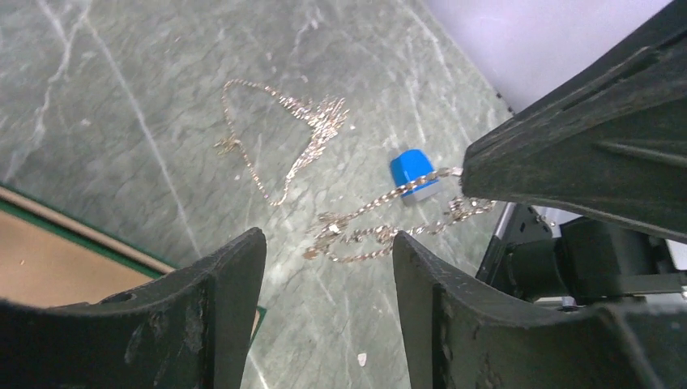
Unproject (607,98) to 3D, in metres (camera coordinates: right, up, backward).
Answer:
(0.063, 0.023, -0.082)

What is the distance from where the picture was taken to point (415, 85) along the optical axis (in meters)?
0.431

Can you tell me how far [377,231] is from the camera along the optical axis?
1.106ft

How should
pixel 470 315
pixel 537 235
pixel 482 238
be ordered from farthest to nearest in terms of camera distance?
pixel 537 235 → pixel 482 238 → pixel 470 315

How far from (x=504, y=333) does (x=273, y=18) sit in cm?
37.4

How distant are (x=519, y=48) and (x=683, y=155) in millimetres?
517

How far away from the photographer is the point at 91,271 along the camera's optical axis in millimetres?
182

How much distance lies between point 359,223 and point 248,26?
0.706ft

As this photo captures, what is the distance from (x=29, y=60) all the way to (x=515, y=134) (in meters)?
0.303

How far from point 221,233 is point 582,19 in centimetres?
51.9

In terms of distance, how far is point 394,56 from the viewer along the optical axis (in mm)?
429

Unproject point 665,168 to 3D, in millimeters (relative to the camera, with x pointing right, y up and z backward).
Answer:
(84, 7, -90)

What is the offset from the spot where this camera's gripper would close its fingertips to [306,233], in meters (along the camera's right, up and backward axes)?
(-0.025, -0.014, -0.150)

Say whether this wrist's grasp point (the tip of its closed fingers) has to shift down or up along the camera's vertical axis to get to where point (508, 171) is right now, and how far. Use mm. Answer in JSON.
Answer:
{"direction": "up", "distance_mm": 25}

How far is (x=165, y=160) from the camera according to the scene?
25.9cm

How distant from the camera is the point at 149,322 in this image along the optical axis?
6.0 cm

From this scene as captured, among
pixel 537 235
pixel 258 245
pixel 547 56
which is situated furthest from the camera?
pixel 547 56

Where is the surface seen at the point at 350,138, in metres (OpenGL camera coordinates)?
(0.008, 0.059, -0.354)

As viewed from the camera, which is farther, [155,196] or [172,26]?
[172,26]

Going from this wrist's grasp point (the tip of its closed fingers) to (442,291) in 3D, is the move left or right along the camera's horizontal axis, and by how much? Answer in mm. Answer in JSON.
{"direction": "right", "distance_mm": 30}

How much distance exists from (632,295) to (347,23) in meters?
0.386

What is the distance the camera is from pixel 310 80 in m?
0.351

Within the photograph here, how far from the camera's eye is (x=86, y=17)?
0.854 feet

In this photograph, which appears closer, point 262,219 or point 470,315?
point 470,315

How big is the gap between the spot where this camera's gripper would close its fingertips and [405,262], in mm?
40

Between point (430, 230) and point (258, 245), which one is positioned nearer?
point (258, 245)

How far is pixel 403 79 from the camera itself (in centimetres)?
42.3
